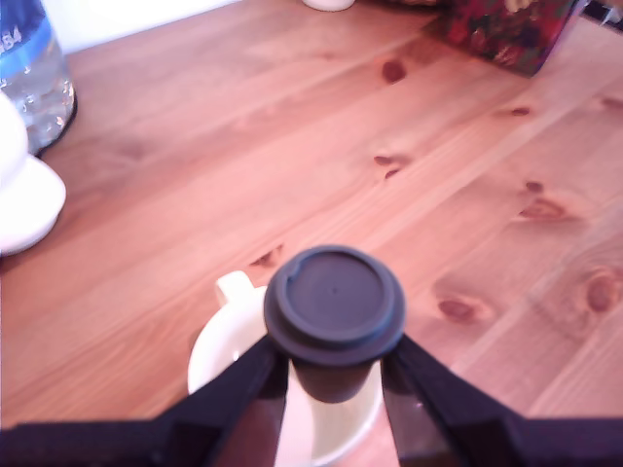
Query: open gripper how much for the coffee capsule at 334,305 in m? Roughly is fine.
Result: 0.04m
Query: From where this photo was taken, how far away is the wooden table at 466,145?
A. 0.05m
B. 0.09m
C. 0.20m
D. 0.40m
Result: D
